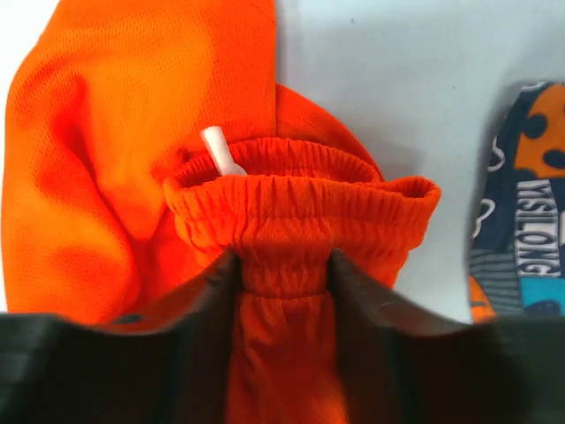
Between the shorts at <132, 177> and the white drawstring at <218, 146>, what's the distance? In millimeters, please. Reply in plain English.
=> Straight-line distance, the shorts at <132, 177> to the white drawstring at <218, 146>: 41 mm.
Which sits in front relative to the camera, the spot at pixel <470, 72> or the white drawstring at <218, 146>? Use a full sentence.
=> Measured from the camera, the closer of the spot at pixel <470, 72> and the white drawstring at <218, 146> is the white drawstring at <218, 146>.
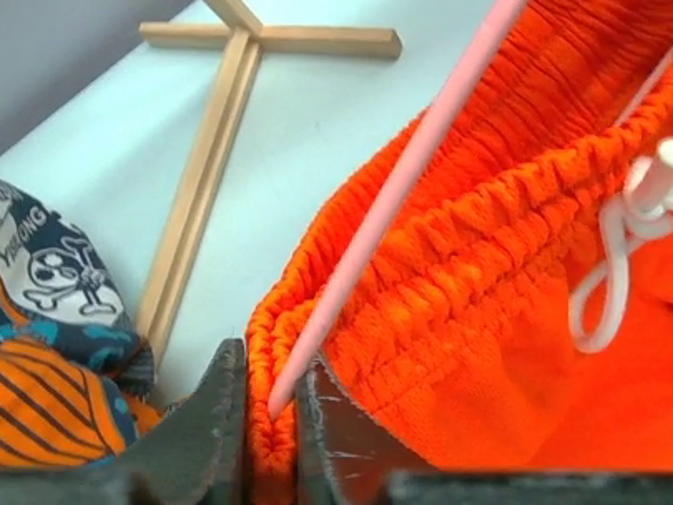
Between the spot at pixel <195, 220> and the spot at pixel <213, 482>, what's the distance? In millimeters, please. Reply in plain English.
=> Straight-line distance, the spot at pixel <195, 220> to the spot at pixel <213, 482>: 495 mm.
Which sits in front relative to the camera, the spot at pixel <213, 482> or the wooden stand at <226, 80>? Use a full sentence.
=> Measured from the camera, the closer of the spot at pixel <213, 482> and the wooden stand at <226, 80> is the spot at pixel <213, 482>.
